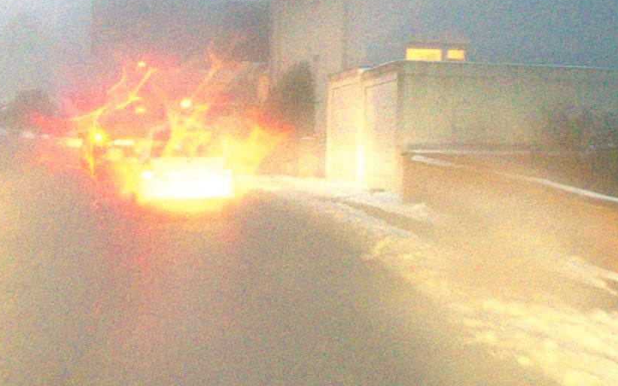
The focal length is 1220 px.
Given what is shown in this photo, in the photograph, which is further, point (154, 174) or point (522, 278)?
point (154, 174)

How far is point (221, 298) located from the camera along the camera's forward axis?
1053cm

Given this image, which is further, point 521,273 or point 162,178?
point 162,178

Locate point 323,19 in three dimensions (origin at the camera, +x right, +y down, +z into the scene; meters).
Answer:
(0.41, -4.76, 34.85)

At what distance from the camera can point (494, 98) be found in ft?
77.3

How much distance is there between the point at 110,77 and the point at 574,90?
178 ft

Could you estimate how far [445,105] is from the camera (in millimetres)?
23318

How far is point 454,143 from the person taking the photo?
23.4m

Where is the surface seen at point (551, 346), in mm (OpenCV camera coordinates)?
(1580, 950, 7964)

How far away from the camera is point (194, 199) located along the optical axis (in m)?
18.7

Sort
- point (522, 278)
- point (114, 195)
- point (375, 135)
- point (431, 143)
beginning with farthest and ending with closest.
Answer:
point (375, 135) > point (431, 143) > point (114, 195) > point (522, 278)

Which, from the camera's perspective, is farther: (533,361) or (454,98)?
(454,98)

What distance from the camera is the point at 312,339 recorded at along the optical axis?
868cm

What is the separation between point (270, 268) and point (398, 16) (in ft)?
64.3

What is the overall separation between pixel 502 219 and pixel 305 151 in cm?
1359

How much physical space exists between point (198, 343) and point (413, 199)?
11949 mm

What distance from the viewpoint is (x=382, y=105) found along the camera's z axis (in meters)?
24.6

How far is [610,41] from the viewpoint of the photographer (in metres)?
32.7

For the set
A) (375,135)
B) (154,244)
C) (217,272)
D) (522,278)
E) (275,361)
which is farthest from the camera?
(375,135)

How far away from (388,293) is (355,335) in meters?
2.17

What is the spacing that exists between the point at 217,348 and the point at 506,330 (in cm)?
209

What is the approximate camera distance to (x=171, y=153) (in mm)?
18591

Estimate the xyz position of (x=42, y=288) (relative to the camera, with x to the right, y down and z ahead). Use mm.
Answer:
(-2463, 840, 11329)
